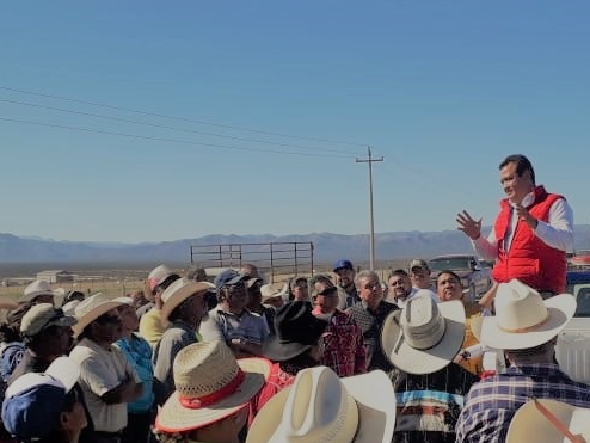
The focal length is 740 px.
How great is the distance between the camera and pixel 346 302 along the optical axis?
9.09 meters

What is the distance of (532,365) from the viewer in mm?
3196

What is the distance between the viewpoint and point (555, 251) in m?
5.37

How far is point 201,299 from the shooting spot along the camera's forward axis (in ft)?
22.1

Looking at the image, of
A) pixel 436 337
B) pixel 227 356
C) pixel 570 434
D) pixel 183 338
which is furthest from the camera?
pixel 183 338

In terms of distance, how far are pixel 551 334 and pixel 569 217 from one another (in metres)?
2.16

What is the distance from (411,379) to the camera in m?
4.19

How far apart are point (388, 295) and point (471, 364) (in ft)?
18.4

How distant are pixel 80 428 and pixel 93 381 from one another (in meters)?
2.03

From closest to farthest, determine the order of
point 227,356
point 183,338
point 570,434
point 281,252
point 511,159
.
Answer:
point 570,434, point 227,356, point 511,159, point 183,338, point 281,252

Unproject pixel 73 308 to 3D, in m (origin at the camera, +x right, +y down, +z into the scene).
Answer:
(-2.13, 0.86, 7.27)

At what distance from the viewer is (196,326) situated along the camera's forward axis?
6.69 meters

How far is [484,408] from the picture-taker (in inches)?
118

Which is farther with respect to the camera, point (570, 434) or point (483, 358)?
point (483, 358)

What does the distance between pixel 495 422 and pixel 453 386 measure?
1.22 metres

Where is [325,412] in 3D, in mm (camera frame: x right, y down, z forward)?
(96, 606, 2287)

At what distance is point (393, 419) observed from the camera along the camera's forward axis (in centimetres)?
238

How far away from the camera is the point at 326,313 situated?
22.9 ft

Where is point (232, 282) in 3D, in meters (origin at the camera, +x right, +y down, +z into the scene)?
(-0.61, 0.61, 7.30)

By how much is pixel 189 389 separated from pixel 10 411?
2.09 feet

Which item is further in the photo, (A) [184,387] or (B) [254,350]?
(B) [254,350]

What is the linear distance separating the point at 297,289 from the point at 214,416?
23.9 ft
